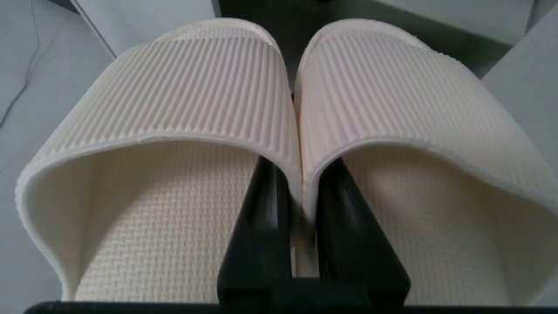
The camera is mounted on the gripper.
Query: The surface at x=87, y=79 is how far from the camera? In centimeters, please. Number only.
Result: 103.0
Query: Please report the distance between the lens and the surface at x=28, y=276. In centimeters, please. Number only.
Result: 79.7
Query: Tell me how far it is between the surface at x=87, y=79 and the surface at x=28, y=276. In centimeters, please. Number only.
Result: 66.2
